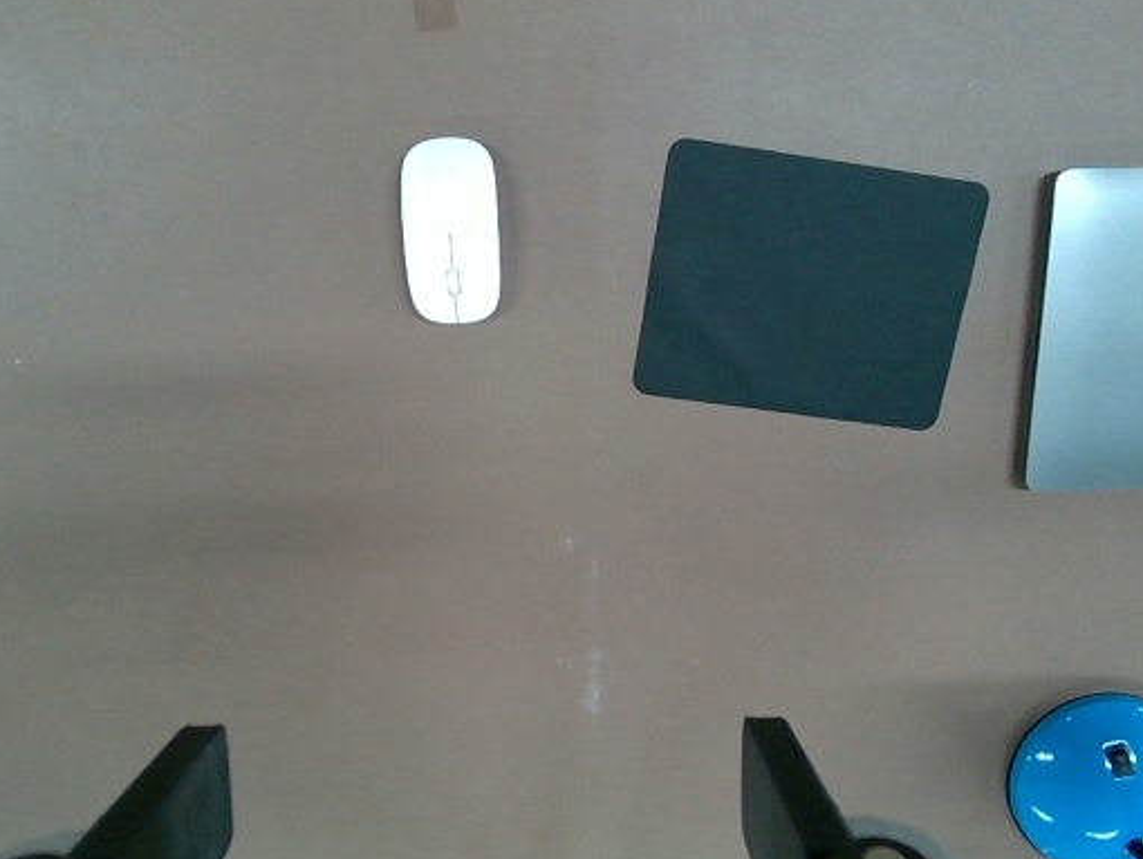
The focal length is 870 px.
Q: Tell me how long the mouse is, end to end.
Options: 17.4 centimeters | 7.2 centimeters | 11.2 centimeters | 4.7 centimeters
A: 11.2 centimeters
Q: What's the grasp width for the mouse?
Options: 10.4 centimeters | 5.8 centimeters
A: 5.8 centimeters
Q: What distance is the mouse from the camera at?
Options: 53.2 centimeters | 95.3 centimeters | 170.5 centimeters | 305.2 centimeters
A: 53.2 centimeters
